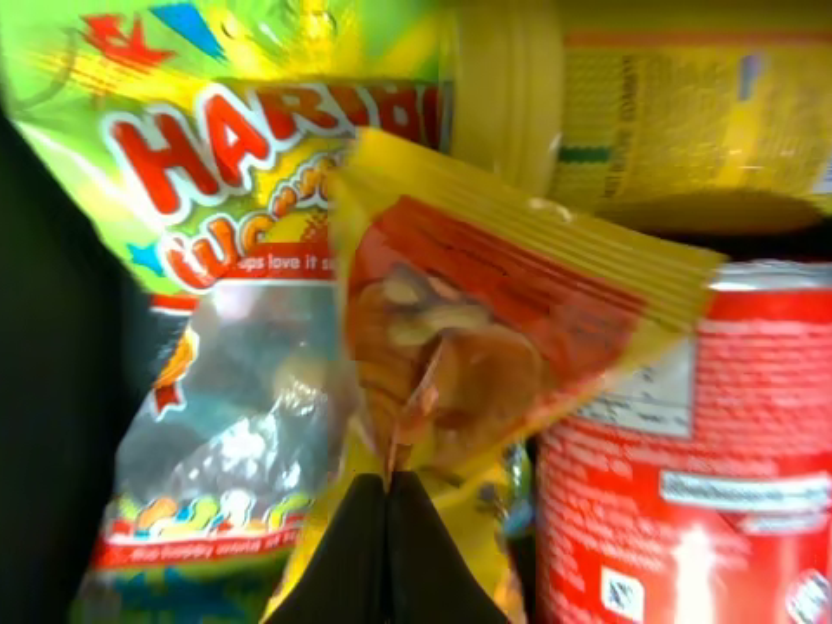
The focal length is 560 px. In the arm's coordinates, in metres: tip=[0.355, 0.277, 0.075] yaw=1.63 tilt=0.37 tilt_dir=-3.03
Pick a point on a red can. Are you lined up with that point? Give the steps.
Red can: at (697, 468)
Spot straight below the gripper: (381, 442)
Offset right in the picture ≈ 0.062 m
Offset up in the picture ≈ 0.003 m
Picture right, in the arm's axes = (cos(yaw), sin(yaw)) = (cos(1.63), sin(1.63)) = (-0.059, 0.998)
Picture up, in the arm's axes = (-sin(yaw), cos(yaw)) = (-0.998, -0.059)
Move = offset right * picture right + offset up * picture up = 0.062 * (-0.059, 0.998) + 0.003 * (-0.998, -0.059) = (-0.007, 0.062) m
New position = tip + move = (0.355, 0.277) + (-0.007, 0.062) = (0.348, 0.339) m
Length of the move = sqrt((-0.007)^2 + 0.062^2) = 0.062 m
Lined up (within 0.02 m)? 0.062 >= 0.02, so no
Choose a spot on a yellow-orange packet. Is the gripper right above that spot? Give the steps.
Yellow-orange packet: at (503, 312)
Spot straight below the gripper: (381, 442)
Offset right in the picture ≈ 0.021 m
Offset up in the picture ≈ 0.035 m
Picture right, in the arm's axes = (cos(yaw), sin(yaw)) = (cos(1.63), sin(1.63)) = (-0.059, 0.998)
Picture up, in the arm's axes = (-sin(yaw), cos(yaw)) = (-0.998, -0.059)
Move = offset right * picture right + offset up * picture up = 0.021 * (-0.059, 0.998) + 0.035 * (-0.998, -0.059) = (-0.036, 0.019) m
New position = tip + move = (0.355, 0.277) + (-0.036, 0.019) = (0.319, 0.296) m
Length of the move = sqrt((-0.036)^2 + 0.019^2) = 0.041 m
Lined up (within 0.02 m)? 0.041 >= 0.02, so no
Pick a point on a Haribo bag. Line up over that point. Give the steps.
Haribo bag: at (219, 243)
Spot straight below the gripper: (381, 442)
Offset right in the picture ≈ -0.039 m
Offset up in the picture ≈ 0.048 m
Picture right, in the arm's axes = (cos(yaw), sin(yaw)) = (cos(1.63), sin(1.63)) = (-0.059, 0.998)
Picture up, in the arm's axes = (-sin(yaw), cos(yaw)) = (-0.998, -0.059)
Move = offset right * picture right + offset up * picture up = -0.039 * (-0.059, 0.998) + 0.048 * (-0.998, -0.059) = (-0.046, -0.042) m
New position = tip + move = (0.355, 0.277) + (-0.046, -0.042) = (0.309, 0.235) m
Length of the move = sqrt((-0.046)^2 + (-0.042)^2) = 0.062 m
Already lined up (within 0.02 m)? 0.062 >= 0.02, so no
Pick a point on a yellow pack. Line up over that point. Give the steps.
Yellow pack: at (697, 104)
Spot straight below the gripper: (381, 442)
Offset right in the picture ≈ 0.063 m
Offset up in the picture ≈ 0.075 m
Picture right, in the arm's axes = (cos(yaw), sin(yaw)) = (cos(1.63), sin(1.63)) = (-0.059, 0.998)
Picture up, in the arm's axes = (-sin(yaw), cos(yaw)) = (-0.998, -0.059)
Move = offset right * picture right + offset up * picture up = 0.063 * (-0.059, 0.998) + 0.075 * (-0.998, -0.059) = (-0.079, 0.058) m
New position = tip + move = (0.355, 0.277) + (-0.079, 0.058) = (0.276, 0.335) m
Length of the move = sqrt((-0.079)^2 + 0.058^2) = 0.098 m
Already lined up (within 0.02 m)? 0.098 >= 0.02, so no
